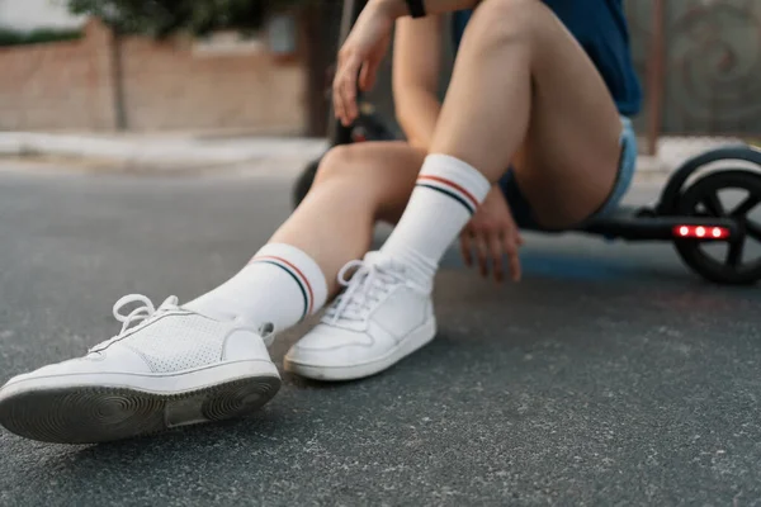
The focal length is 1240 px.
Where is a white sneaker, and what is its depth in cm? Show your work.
Pixel: (367, 323)
Edge pixels: (298, 374), (417, 284)
Size in pixels = √((417 − 298)² + (374 − 284)²) = 149 px
Real size ≈ 17.8 cm
Depth = focal length × real size / size in pixels = 1240 × 17.8 / 149 = 148.1 cm
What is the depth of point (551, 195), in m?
1.817
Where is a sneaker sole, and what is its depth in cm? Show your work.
Pixel: (367, 366)
Edge pixels: (286, 370), (435, 335)
Size in pixels = √((435 − 286)² + (370 − 335)²) = 153 px
Real size ≈ 18.2 cm
Depth = focal length × real size / size in pixels = 1240 × 18.2 / 153 = 147.5 cm
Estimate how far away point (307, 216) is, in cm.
152.2
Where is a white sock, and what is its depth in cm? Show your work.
Pixel: (269, 289)
Edge pixels: (185, 307), (324, 276)
Size in pixels = √((324 − 185)² + (307 − 276)²) = 142 px
Real size ≈ 16.3 cm
Depth = focal length × real size / size in pixels = 1240 × 16.3 / 142 = 142.3 cm
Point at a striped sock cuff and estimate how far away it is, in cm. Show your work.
Pixel: (297, 273)
Edge pixels: (269, 245), (325, 301)
Size in pixels = √((325 − 269)² + (301 − 245)²) = 79 px
Real size ≈ 9.3 cm
Depth = focal length × real size / size in pixels = 1240 × 9.3 / 79 = 146.0 cm
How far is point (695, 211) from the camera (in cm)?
193.5
